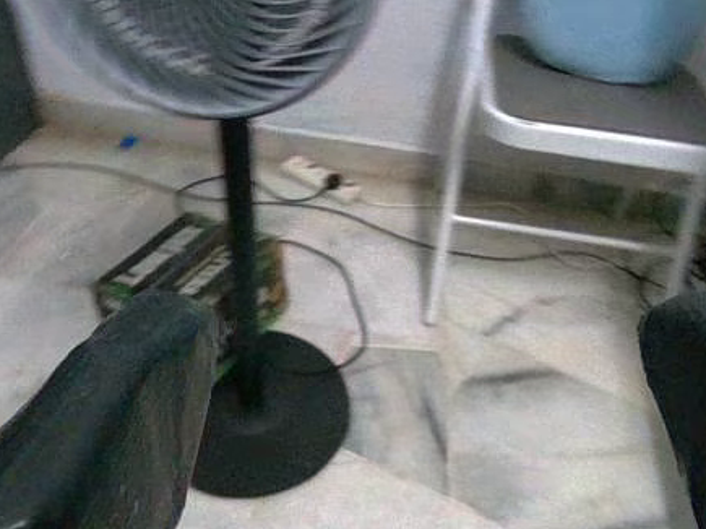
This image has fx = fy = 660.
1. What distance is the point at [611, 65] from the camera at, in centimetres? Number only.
96.3
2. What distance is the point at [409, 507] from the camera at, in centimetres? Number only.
87.1
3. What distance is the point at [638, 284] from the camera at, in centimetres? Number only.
118.7
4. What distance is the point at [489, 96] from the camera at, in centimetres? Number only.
92.3
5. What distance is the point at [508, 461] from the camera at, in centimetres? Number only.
92.2
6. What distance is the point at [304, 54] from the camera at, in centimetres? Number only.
50.3
